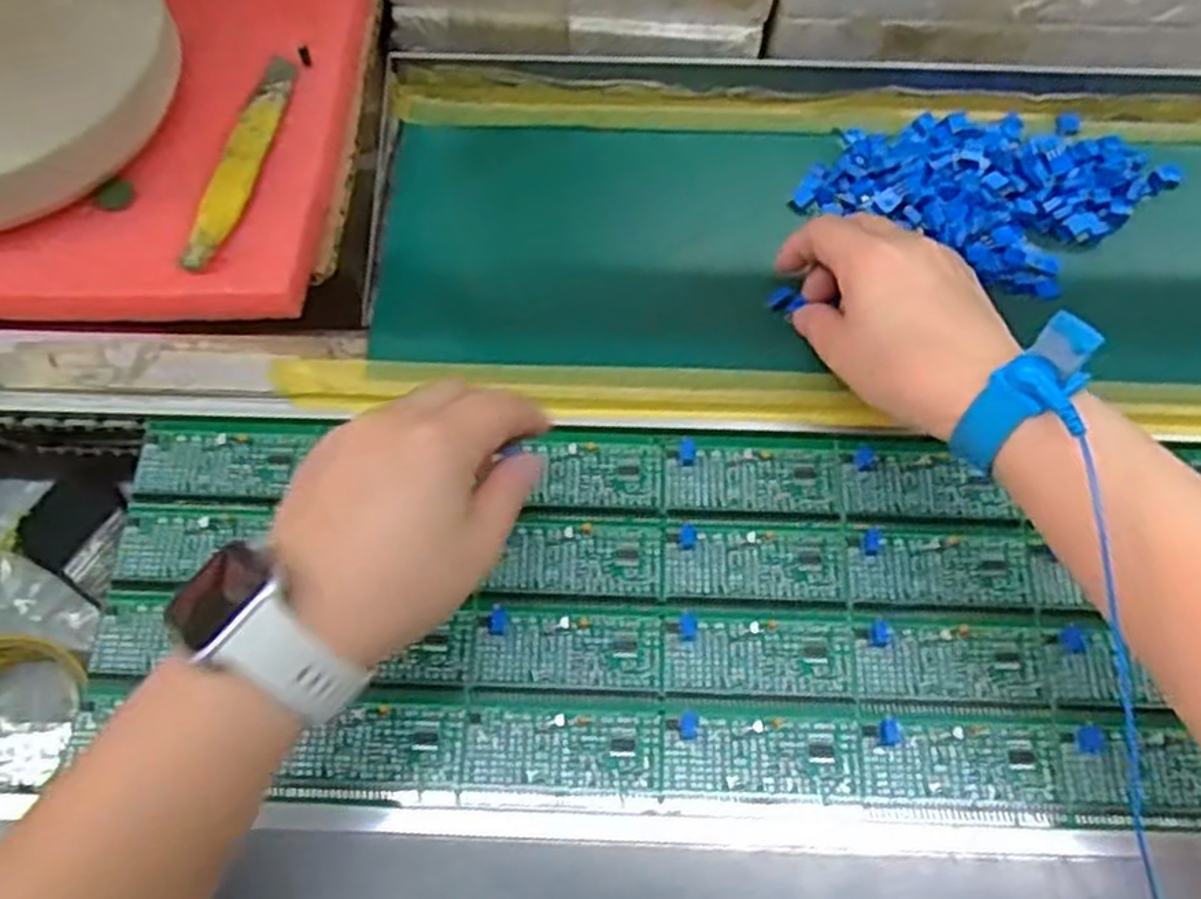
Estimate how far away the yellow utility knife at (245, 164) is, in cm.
45.4
